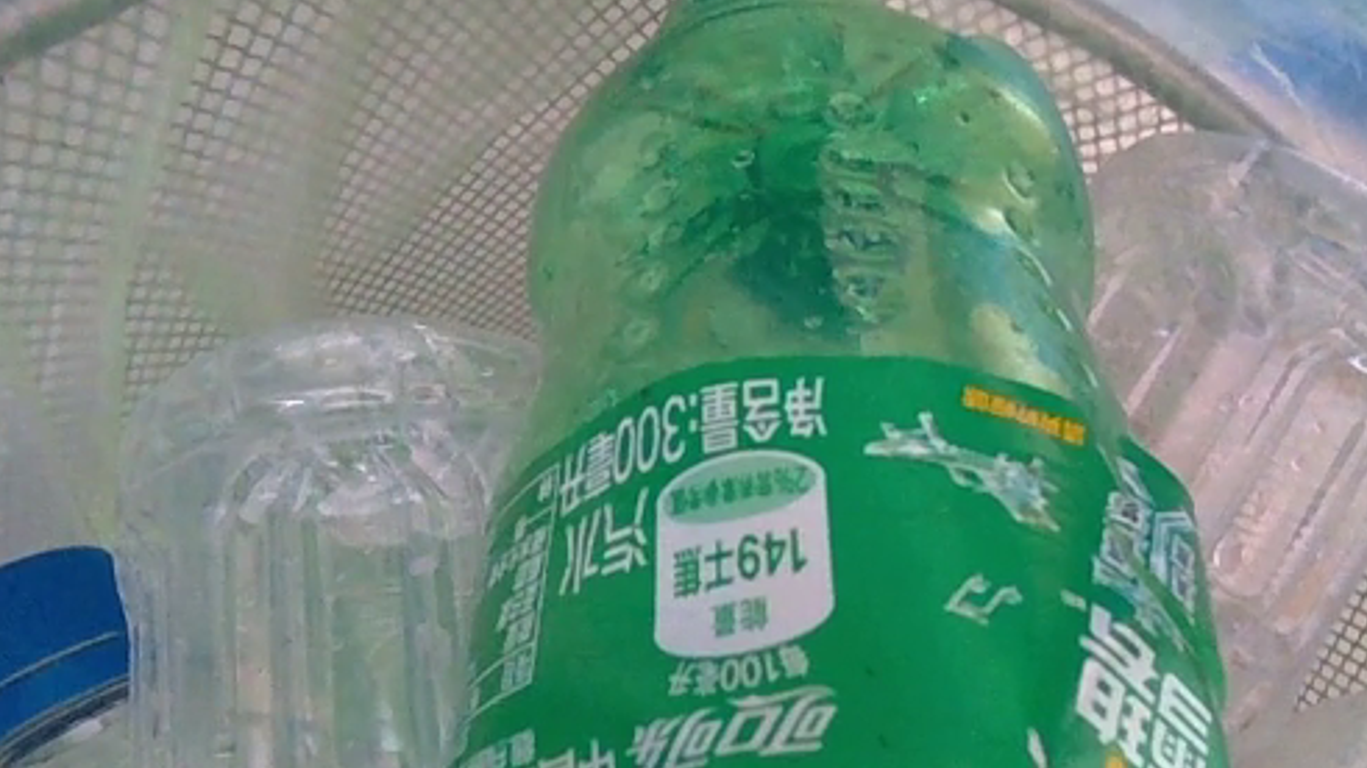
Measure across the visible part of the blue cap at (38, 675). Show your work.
Real size ≈ 2.7 cm
Endpoints: (38, 555), (38, 752)
Size in the image = 752 − 555 = 197 px
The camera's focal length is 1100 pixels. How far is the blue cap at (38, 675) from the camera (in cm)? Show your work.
Depth = focal length × real size ÷ size in the image = 1100 × 2.7 ÷ 197 = 15.1 cm
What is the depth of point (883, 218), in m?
0.088
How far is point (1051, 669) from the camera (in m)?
0.072
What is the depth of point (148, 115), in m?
0.131
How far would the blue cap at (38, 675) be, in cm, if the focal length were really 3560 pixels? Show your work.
Depth = focal length × real size ÷ size in the image = 3560 × 2.7 ÷ 197 = 48.8 cm
